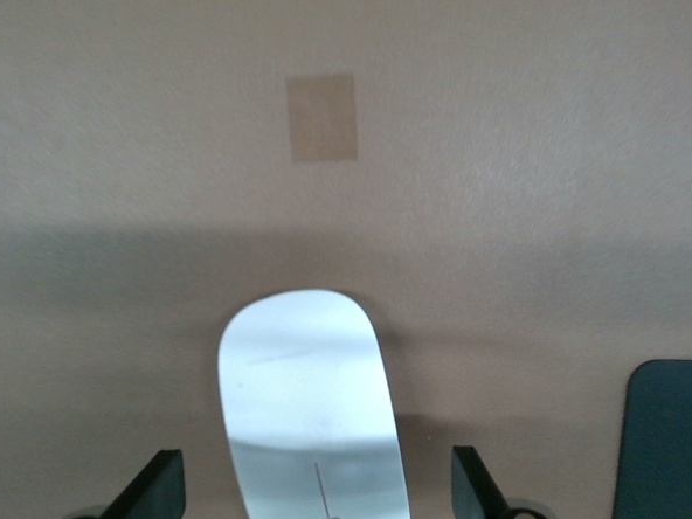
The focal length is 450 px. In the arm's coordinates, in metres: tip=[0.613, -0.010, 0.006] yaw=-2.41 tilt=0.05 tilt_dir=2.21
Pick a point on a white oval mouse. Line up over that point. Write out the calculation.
White oval mouse: pixel (312, 422)
Spot straight below the gripper: (320, 456)
Gap right in the image ≈ -0.002 m
Gap up in the image ≈ 0.014 m
Image right, in the arm's axes = (cos(yaw), sin(yaw)) = (cos(-2.41), sin(-2.41)) = (-0.744, -0.668)
Image up, in the arm's axes = (-sin(yaw), cos(yaw)) = (0.668, -0.744)
Move = gap right × image right + gap up × image up = -0.002 × (-0.744, -0.668) + 0.014 × (0.668, -0.744) = (0.011, -0.009) m
Goal = tip + move = (0.613, -0.010) + (0.011, -0.009) = (0.624, -0.019) m
Distance to move = √(0.011² + (-0.009)²) = 0.014 m
Lined up already (within 0.02 m)? 0.014 < 0.02, so yes
